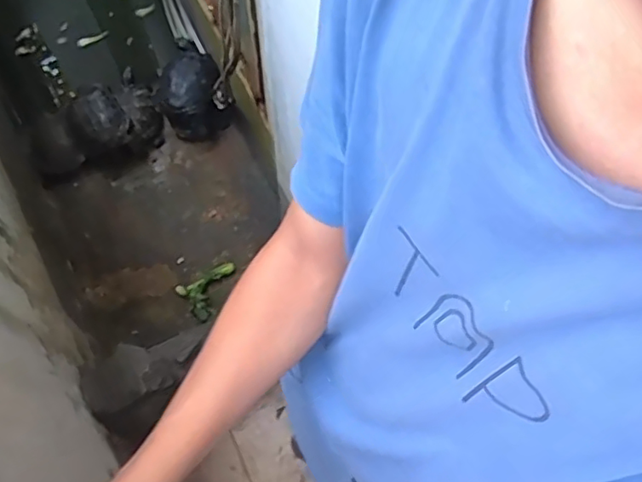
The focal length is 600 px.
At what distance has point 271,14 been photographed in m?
0.90

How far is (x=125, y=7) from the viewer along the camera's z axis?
217.8 centimetres

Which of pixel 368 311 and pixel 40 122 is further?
pixel 40 122

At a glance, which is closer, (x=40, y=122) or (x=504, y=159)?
(x=504, y=159)

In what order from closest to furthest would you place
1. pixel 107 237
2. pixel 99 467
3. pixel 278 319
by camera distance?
pixel 278 319 < pixel 99 467 < pixel 107 237

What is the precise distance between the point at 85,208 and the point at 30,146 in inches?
8.57

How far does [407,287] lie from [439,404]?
2.94 inches

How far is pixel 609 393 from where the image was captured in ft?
0.73

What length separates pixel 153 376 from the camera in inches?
44.13

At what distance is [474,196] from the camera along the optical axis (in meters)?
0.24

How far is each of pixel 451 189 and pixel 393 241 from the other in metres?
0.06

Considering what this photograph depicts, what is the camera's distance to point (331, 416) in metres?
0.48

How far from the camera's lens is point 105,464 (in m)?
1.07

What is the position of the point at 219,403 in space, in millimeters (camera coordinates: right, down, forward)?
(-74, 118, 437)

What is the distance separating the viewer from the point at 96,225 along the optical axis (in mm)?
1709

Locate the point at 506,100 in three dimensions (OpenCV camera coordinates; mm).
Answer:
(66, -50, 213)

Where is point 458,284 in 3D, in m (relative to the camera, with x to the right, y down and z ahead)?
(0.062, 0.019, 0.273)

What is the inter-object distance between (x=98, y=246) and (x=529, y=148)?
1627mm

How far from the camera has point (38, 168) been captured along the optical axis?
1646mm

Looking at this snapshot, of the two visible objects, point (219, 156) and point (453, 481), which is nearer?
point (453, 481)

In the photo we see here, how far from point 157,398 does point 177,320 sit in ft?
1.58

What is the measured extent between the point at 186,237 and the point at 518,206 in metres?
1.57

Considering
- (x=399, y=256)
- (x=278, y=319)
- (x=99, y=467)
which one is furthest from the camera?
(x=99, y=467)
